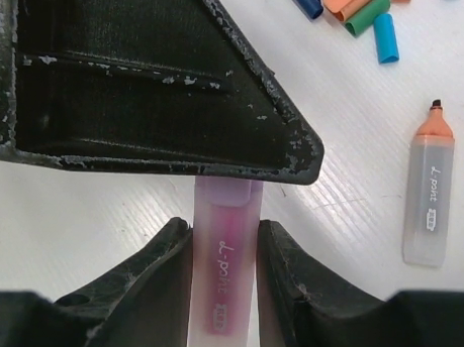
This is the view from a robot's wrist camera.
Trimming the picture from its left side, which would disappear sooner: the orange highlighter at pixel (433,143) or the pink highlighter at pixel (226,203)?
the pink highlighter

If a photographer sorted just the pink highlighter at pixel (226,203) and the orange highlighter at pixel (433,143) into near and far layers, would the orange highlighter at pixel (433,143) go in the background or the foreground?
the background

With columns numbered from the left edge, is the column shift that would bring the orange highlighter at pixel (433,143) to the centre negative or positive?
negative

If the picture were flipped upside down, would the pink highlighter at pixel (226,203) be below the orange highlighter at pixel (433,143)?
no

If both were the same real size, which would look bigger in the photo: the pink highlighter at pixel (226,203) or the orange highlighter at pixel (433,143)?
the pink highlighter

